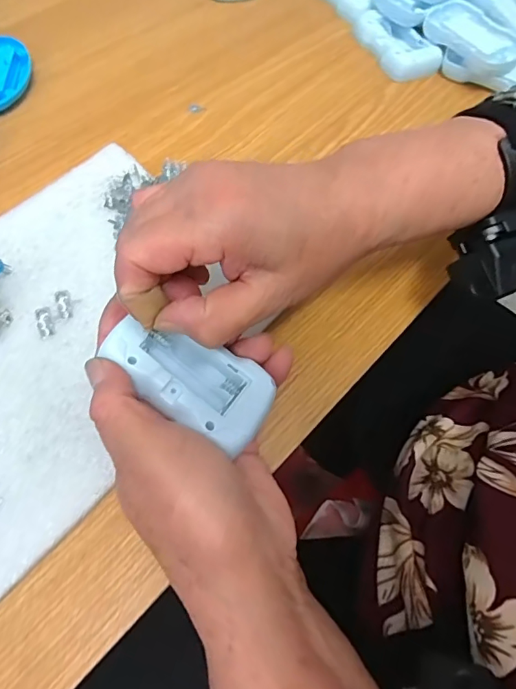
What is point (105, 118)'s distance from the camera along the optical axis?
0.390 meters

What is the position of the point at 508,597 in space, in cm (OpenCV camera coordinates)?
(11.8, 11.8, 25.1)

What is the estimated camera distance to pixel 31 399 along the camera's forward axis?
272 mm

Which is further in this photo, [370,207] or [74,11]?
[74,11]

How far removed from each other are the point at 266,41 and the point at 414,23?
0.139 meters

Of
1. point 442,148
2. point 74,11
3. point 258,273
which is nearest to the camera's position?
point 258,273

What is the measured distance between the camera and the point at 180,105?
1.310 feet

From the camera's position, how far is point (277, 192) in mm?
208

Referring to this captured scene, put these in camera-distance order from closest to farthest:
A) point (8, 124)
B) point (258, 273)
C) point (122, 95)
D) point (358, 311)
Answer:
point (258, 273), point (358, 311), point (8, 124), point (122, 95)

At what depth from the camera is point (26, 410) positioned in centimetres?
26.9

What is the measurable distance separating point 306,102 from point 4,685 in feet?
1.463

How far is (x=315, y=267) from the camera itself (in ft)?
0.723

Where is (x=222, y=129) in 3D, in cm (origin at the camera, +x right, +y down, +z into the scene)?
(-3.0, -18.0, 39.0)

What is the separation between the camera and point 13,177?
34.9 centimetres

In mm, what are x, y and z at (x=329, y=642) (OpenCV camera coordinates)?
(30, 126, 222)

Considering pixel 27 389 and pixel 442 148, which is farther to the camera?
pixel 27 389

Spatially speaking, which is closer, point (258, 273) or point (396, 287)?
point (258, 273)

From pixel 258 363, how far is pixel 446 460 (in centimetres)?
17.2

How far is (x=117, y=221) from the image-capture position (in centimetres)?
32.0

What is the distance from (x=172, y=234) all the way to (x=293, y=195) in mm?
57

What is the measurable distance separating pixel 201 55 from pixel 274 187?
0.995 ft

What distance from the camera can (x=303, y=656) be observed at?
201mm

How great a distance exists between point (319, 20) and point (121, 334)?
0.424 metres
